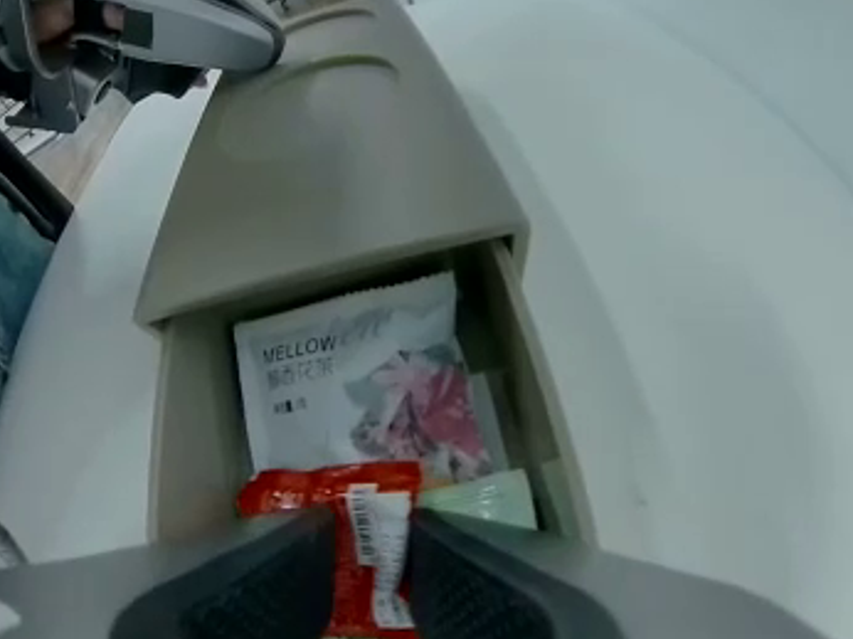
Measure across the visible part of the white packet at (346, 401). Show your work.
Actual size ≈ 7.3 cm
Endpoints: (247, 425), (468, 373)
Size in the image = sqrt((468 - 247)^2 + (425 - 373)^2) = 227 px
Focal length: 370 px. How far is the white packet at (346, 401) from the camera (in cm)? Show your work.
Depth = focal length * actual size / size in the image = 370 * 7.3 / 227 = 11.9 cm
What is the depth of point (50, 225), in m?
0.291
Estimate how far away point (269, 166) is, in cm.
12.3
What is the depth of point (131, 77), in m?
0.179
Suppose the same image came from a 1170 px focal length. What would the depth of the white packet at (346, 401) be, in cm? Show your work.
Depth = focal length * actual size / size in the image = 1170 * 7.3 / 227 = 37.6 cm
